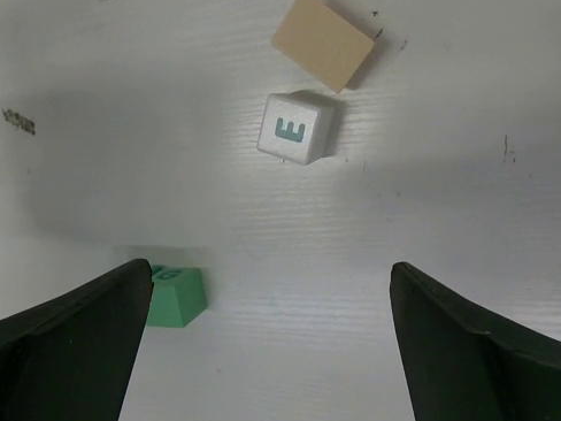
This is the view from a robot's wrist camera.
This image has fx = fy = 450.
> If you packed items into a bag while scanning the picture left to right, would the small white block seen at (294, 128) go in after the teal-green cube seen at (179, 298)?
(A) yes
(B) no
A
> Suppose a coordinate system puts the teal-green cube seen at (179, 298) at a higher x than the small white block seen at (294, 128). Toward which image side, right or left, does x increase?
(A) right
(B) left
B
